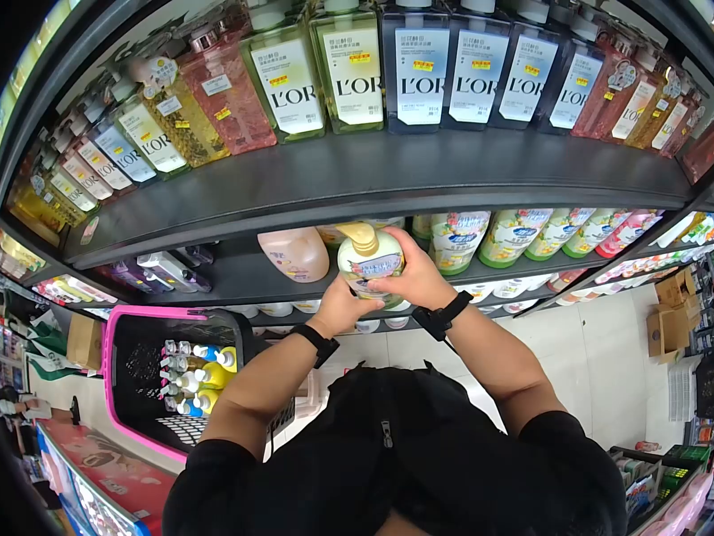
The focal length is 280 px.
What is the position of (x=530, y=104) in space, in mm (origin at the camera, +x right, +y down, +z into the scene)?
(224, -219, 263)

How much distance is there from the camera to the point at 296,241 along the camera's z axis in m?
0.496

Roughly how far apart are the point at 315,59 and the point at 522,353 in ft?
1.536

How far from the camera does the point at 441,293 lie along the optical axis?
39.6 cm

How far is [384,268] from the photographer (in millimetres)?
376

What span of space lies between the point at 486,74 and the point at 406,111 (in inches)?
4.26

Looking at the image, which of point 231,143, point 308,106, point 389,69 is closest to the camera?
point 389,69

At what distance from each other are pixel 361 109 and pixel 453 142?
134mm

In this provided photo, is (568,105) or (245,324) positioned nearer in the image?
(568,105)

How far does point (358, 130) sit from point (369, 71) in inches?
3.85

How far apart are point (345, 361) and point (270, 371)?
98.8 centimetres

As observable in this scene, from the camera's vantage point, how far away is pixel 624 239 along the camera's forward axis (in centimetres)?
42.7

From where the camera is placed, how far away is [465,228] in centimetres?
41.4

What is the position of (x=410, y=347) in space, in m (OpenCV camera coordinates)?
(0.261, 0.398, 1.318)

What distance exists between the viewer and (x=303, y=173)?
13.86 inches

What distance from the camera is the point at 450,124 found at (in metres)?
0.309

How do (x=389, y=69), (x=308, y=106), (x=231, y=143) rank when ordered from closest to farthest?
(x=389, y=69), (x=308, y=106), (x=231, y=143)

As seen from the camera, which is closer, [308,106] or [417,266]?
[308,106]

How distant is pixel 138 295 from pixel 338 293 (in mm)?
679

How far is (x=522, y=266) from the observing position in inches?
22.58

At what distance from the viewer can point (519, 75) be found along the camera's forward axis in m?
0.225

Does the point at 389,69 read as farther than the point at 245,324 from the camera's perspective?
No

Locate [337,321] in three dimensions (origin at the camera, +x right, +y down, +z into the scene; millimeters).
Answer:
(-34, 89, 457)
